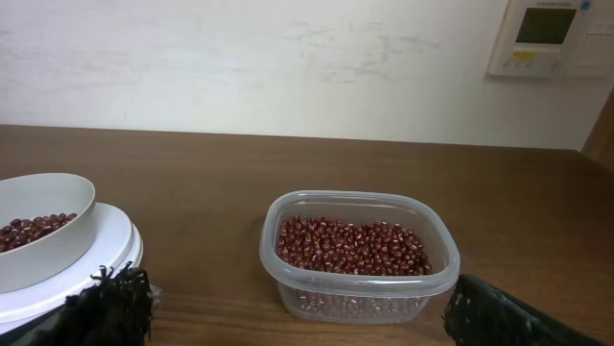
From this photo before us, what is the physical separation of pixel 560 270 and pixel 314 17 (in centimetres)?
48.7

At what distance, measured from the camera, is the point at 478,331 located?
82mm

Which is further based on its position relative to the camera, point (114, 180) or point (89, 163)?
point (89, 163)

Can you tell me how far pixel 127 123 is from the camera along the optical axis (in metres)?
0.619

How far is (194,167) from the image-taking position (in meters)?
0.501

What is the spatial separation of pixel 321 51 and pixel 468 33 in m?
0.252

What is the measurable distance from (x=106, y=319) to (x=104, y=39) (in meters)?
0.618

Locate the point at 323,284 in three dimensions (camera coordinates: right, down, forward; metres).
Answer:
(0.014, 0.080, 0.222)

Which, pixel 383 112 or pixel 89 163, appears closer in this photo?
pixel 89 163

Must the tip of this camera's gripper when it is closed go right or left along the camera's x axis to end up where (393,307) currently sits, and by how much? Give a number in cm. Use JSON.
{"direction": "right", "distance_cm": 7.1}

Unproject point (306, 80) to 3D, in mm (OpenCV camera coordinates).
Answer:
(4, -169, 572)

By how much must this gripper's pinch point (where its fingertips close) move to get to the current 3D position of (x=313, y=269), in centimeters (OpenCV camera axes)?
(0.8, 4.8, 17.2)

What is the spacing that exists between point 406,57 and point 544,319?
1.814 ft

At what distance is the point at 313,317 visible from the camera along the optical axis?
26.6 cm

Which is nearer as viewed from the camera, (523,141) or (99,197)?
(99,197)

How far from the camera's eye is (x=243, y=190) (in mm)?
448

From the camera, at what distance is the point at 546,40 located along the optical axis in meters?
0.522

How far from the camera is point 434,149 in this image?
602mm

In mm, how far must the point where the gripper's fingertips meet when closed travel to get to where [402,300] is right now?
176

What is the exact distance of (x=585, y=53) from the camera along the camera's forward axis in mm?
534

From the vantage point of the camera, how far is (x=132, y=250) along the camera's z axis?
302 millimetres

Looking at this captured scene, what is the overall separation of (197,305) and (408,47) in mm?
509

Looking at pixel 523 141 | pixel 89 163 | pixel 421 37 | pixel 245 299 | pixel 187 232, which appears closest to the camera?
pixel 245 299

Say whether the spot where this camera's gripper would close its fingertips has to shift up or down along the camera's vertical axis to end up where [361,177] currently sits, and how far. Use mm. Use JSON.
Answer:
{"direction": "up", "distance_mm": 27}

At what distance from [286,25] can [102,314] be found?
1.752 feet

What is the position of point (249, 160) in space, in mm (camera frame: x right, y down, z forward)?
(-93, -21, 533)

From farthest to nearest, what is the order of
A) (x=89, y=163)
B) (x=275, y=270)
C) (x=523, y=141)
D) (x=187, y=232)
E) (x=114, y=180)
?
(x=523, y=141) > (x=89, y=163) > (x=114, y=180) > (x=187, y=232) > (x=275, y=270)
